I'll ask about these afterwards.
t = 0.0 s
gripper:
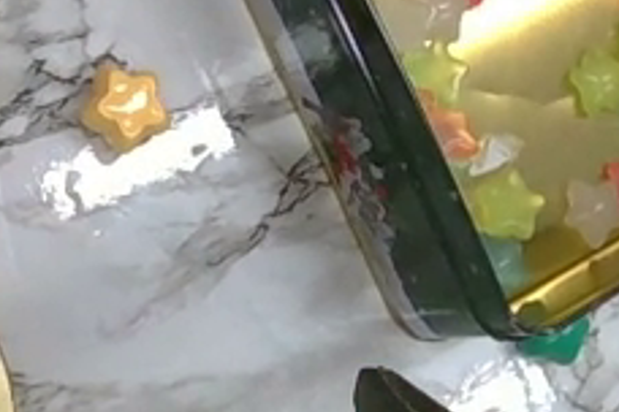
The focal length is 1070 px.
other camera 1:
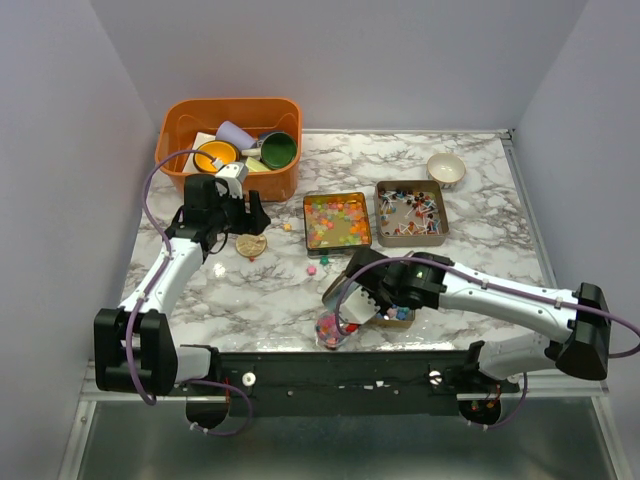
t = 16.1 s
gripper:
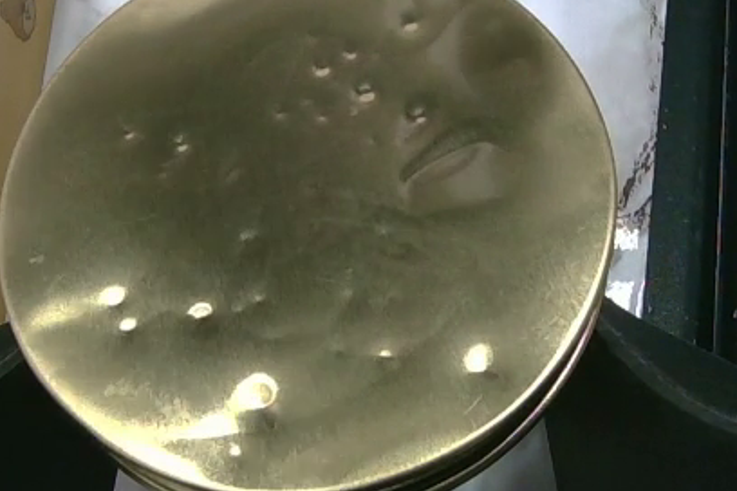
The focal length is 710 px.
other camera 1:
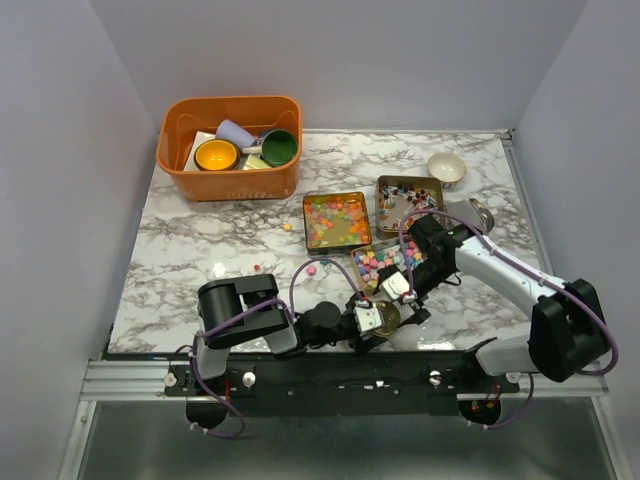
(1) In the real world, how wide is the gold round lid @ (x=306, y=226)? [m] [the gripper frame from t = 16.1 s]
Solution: Maybe 0.078 m.
